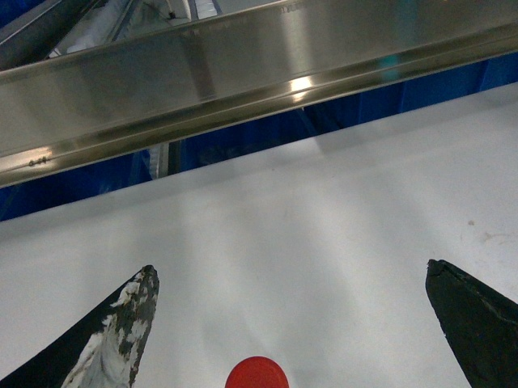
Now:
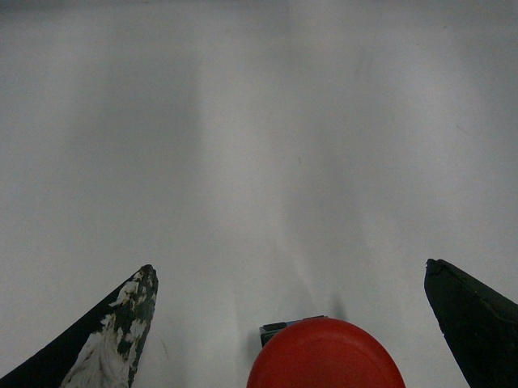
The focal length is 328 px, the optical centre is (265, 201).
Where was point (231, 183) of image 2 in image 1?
[216, 300]
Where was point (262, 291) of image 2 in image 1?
[240, 361]
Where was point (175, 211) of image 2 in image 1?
[186, 324]
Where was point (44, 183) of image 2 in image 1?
hidden
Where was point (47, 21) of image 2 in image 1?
[101, 223]
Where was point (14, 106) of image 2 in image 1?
[88, 278]
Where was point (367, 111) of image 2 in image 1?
[289, 241]
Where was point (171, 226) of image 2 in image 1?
[186, 333]
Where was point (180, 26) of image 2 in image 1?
[176, 211]
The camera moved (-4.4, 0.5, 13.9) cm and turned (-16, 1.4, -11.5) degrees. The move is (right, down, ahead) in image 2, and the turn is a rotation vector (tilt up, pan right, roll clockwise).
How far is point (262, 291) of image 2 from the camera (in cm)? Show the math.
Same point in image 1: (240, 361)
Lens distortion: small
Without the rotation = (240, 361) rotated by (16, -1.4, 11.5) degrees = (214, 252)
Parallax in x = 214 - 262 = -48 px
Pixels from centre = 214 - 265 = -51 px
Depth = (focal length × move right - pixels from centre × move ahead) / parallax = (328 × (-4.4) - (-51) × 13.9) / (-48) = (-1443.2 - (-708.9)) / (-48) = -734.3 / (-48) = 15.3 cm
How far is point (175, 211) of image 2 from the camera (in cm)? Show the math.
Same point in image 1: (186, 324)
Lens distortion: small
Without the rotation = (186, 324) rotated by (16, -1.4, 11.5) degrees = (169, 210)
Parallax in x = 169 - 175 = -6 px, too small to triangulate
Depth by eye ≈ 16.5 cm
